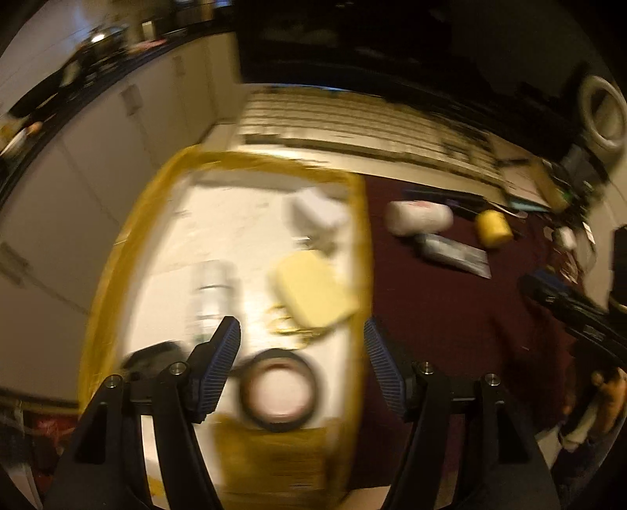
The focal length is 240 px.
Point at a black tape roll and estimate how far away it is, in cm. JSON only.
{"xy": [279, 392], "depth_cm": 14.8}
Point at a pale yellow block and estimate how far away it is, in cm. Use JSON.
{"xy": [313, 290], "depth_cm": 17.2}
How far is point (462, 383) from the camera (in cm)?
6.4
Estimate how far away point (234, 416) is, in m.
0.137
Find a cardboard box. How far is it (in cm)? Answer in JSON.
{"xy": [117, 259], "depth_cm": 15.1}
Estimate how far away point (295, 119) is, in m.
0.273
